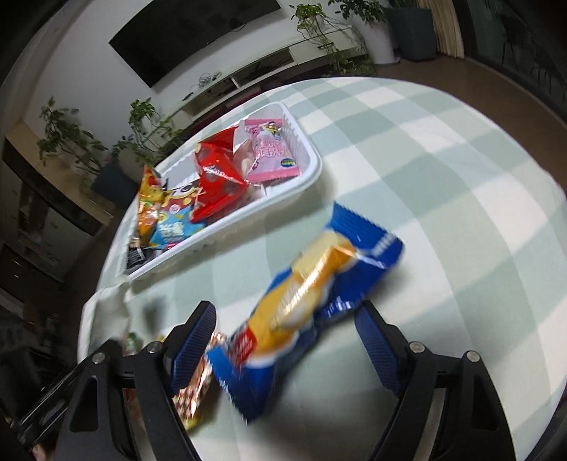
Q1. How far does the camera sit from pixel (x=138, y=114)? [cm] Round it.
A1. 134 centimeters

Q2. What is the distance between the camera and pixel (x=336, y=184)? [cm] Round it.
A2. 18 centimeters

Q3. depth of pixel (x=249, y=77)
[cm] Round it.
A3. 141 centimeters

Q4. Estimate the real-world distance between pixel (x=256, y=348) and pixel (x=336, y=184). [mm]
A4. 142 millimeters

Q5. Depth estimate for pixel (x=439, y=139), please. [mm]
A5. 150 millimeters

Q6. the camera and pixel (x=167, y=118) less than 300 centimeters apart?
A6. yep

